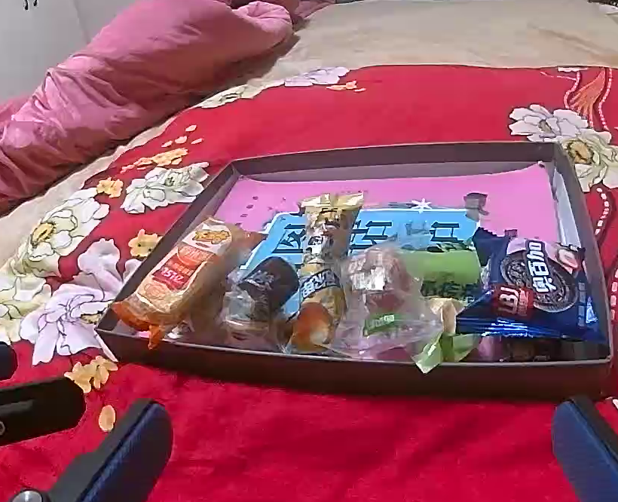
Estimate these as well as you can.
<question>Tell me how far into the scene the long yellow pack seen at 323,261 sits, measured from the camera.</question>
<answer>Around 26.3 centimeters.</answer>
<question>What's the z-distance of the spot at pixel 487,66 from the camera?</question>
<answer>Around 66.2 centimeters.</answer>
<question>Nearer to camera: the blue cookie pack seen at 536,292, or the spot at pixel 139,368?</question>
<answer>The blue cookie pack seen at 536,292.</answer>
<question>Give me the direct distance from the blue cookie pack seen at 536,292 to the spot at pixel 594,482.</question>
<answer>Around 13.0 centimeters.</answer>
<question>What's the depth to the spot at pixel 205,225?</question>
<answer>Around 30.1 centimeters.</answer>
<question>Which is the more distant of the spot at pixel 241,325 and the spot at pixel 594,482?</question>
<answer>The spot at pixel 241,325.</answer>
